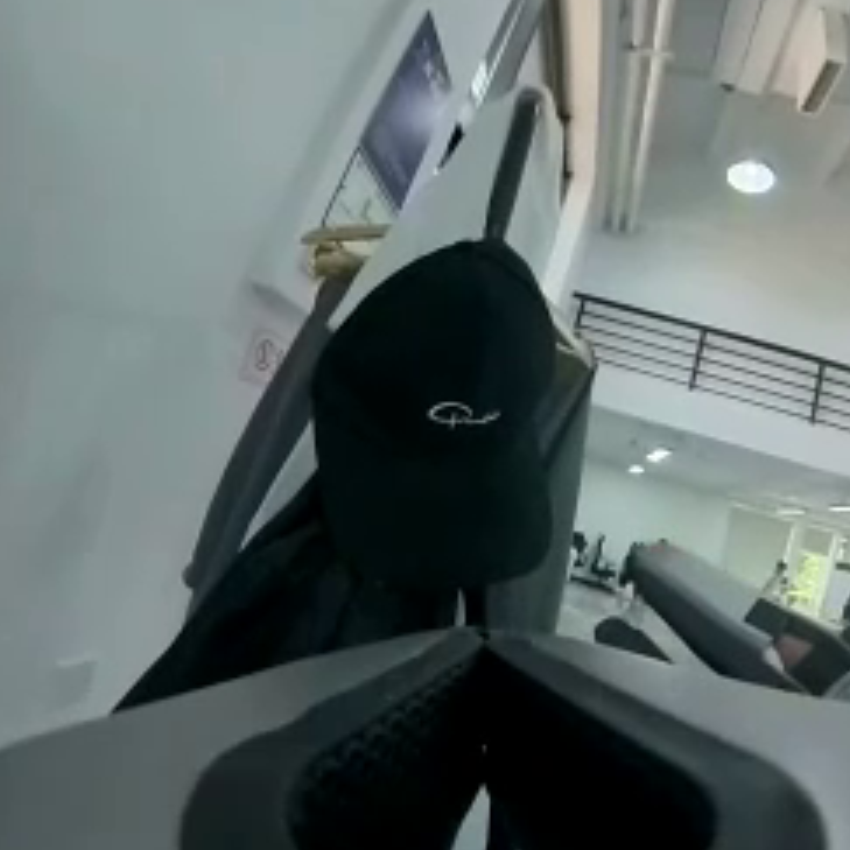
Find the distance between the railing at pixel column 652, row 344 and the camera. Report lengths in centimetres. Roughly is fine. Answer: Around 648 cm.
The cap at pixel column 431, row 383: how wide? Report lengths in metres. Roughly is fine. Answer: Around 0.15 m.
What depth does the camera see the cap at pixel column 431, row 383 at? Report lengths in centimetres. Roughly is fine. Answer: Around 33 cm.
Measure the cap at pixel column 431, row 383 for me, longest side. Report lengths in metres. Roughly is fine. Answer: Around 0.22 m.
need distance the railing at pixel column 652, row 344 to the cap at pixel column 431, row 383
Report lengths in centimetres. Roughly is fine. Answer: Around 654 cm.
